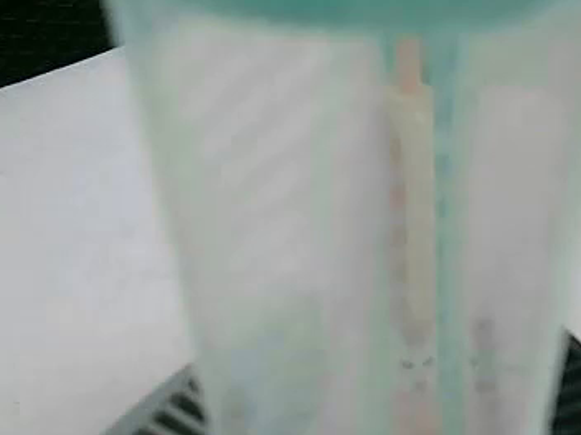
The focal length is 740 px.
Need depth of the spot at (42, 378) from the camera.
288 mm or so.

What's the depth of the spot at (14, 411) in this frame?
The camera is 279 mm from the spot at (14, 411).

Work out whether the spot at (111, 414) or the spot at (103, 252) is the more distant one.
The spot at (103, 252) sits farther back.

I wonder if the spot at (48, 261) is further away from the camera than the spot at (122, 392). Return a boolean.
true

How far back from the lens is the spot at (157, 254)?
I'd say 324 mm.

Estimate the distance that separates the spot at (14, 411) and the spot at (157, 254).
Just about 80 mm.

